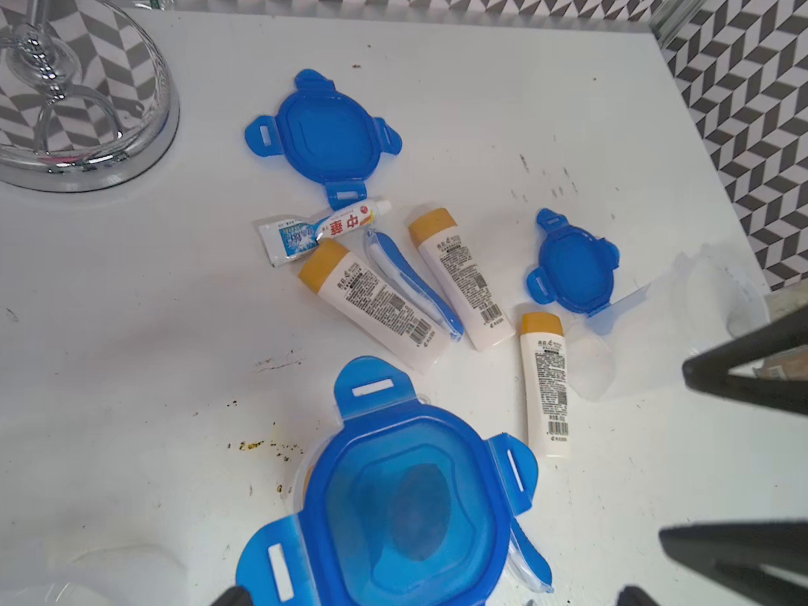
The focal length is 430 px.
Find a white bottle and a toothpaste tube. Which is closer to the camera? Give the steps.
White bottle: pixel (439, 244), depth ≈ 36.7 cm
Toothpaste tube: pixel (288, 233), depth ≈ 33.1 cm
Compare the depths: 33.1 < 36.7
Answer: toothpaste tube
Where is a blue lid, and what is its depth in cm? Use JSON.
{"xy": [331, 141], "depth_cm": 36.9}
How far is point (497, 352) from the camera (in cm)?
38.5
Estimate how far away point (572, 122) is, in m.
0.509
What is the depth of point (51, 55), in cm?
29.3
